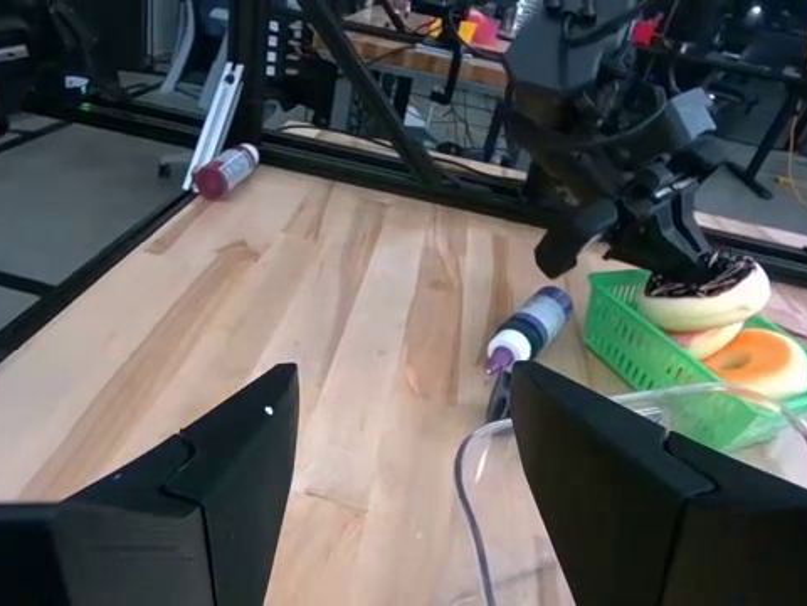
Best lateral move for the gripper to line up with the doughnut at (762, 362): right.
The correct sideways move for the gripper to avoid the small bottle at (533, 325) is to the left.
best vertical move in the frame to get closer to the green basket at (728, 423): down
The horizontal direction the green basket at (728, 423) must move in the image to reach the small bottle is left.
